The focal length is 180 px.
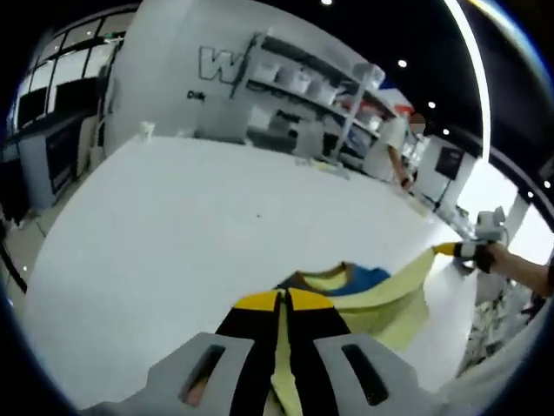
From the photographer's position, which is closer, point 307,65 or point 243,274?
point 243,274

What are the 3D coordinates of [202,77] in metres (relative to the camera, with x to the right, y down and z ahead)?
(-0.975, -1.681, 1.801)

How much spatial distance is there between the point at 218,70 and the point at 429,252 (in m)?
2.669

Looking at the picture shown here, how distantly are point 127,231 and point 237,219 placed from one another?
0.769 feet

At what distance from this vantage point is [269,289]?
0.270 metres

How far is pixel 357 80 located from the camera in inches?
76.77

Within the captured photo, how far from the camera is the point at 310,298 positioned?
9.6 cm

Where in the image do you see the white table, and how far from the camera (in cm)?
(199, 243), 30.1 cm

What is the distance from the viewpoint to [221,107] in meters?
1.443

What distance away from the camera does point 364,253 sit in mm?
436

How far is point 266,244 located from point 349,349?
0.309m

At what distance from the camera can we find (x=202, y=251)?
0.946 ft

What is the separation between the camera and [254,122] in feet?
6.627

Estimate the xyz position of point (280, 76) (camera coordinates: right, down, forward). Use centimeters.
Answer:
(3.1, -159.1, 182.7)

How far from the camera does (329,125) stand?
2921 mm

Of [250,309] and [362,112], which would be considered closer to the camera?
[250,309]

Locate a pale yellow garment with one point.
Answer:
[395, 291]

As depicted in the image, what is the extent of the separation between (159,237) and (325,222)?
1.361ft

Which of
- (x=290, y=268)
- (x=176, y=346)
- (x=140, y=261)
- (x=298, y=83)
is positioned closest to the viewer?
(x=176, y=346)
